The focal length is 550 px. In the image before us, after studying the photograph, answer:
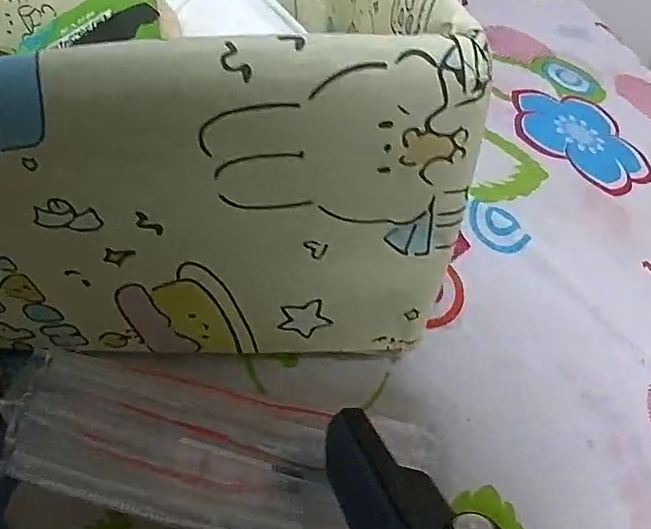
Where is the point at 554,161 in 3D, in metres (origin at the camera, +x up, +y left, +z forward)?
(0.047, -0.111, 0.240)

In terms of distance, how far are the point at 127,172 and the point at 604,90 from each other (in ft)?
1.018

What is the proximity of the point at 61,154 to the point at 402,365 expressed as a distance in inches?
4.45

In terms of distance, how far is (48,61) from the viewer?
3.12 inches

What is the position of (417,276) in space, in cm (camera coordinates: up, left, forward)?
(-0.3, -2.3, 13.2)

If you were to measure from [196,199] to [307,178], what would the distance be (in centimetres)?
2.3

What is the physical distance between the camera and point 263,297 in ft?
0.438

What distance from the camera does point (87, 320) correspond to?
134 millimetres

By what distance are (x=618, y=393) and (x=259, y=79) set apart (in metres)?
0.151

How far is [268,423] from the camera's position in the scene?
0.146 metres

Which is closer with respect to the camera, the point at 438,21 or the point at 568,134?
the point at 438,21

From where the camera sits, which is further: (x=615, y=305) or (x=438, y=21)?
(x=615, y=305)

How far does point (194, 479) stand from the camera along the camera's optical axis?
0.133m

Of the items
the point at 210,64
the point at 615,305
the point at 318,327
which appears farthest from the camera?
the point at 615,305

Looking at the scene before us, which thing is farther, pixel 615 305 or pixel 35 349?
pixel 615 305

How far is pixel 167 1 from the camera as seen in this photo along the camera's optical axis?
15.6 cm

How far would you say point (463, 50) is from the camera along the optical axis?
3.59 inches

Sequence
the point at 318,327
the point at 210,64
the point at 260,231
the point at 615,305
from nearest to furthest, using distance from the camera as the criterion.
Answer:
1. the point at 210,64
2. the point at 260,231
3. the point at 318,327
4. the point at 615,305

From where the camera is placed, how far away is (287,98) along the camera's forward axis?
90mm

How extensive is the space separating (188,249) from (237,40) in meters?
0.051

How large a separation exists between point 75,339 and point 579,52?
0.363 m

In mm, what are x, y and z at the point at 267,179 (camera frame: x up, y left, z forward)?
(17, 11, 106)

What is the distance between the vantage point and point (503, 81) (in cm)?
28.7
